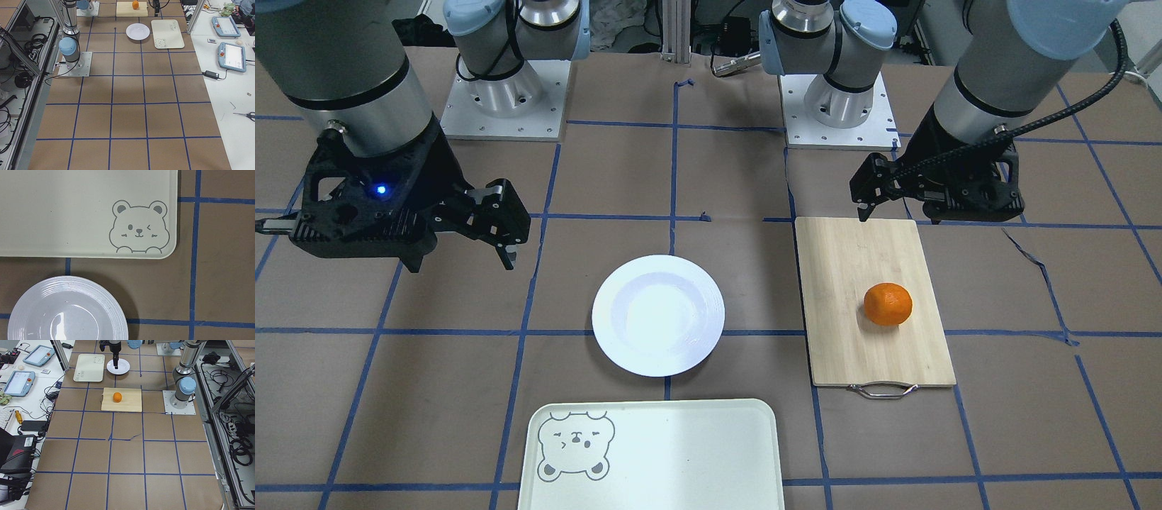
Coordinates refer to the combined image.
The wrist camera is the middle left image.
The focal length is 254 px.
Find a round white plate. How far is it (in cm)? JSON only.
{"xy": [67, 333], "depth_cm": 49.5}
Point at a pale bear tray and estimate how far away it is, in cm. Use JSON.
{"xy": [77, 193], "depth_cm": 48.6}
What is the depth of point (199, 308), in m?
0.495
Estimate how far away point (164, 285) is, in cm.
49.3
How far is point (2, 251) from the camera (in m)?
0.490
